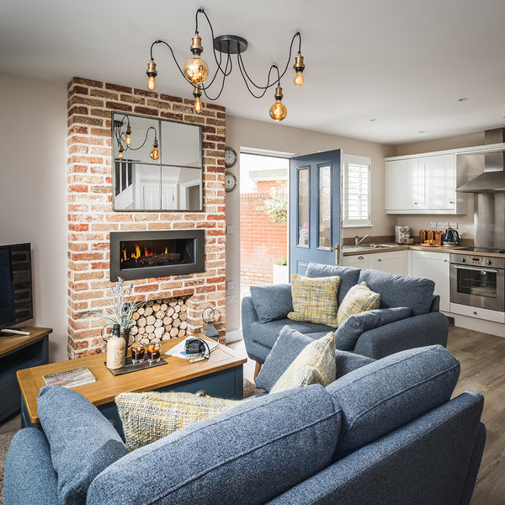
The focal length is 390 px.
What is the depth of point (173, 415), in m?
1.049
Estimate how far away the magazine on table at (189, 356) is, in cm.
252.9
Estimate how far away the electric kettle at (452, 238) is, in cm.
540.2
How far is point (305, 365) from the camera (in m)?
1.465
